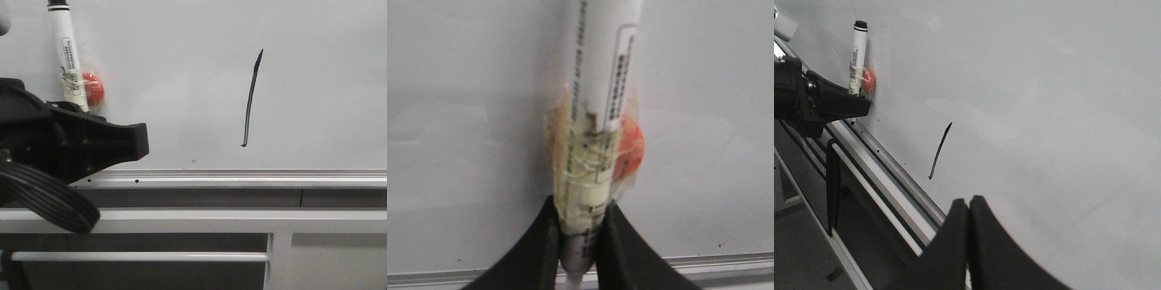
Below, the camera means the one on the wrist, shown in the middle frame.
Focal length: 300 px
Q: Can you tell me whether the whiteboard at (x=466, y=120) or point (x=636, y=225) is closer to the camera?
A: whiteboard at (x=466, y=120)
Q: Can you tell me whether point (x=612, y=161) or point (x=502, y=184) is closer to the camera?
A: point (x=612, y=161)
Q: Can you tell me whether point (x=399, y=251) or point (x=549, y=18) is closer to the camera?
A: point (x=549, y=18)
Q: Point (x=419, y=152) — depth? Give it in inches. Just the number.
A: 4.0
